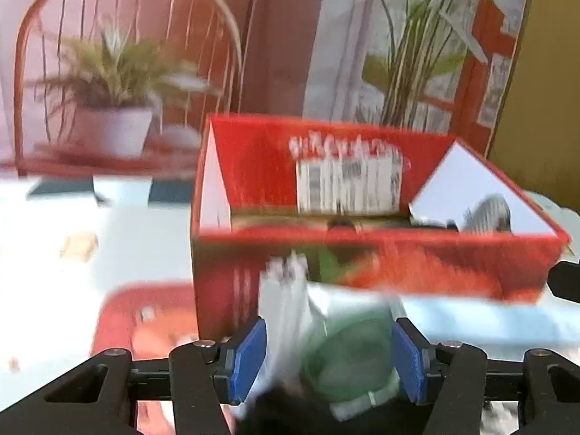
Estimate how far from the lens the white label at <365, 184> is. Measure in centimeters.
The depth is 48 centimeters.

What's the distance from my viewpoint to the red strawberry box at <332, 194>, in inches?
Approximately 19 inches.

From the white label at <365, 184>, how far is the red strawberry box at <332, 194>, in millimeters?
My estimate is 41 millimeters.

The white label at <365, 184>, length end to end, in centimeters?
That's around 13 centimeters.

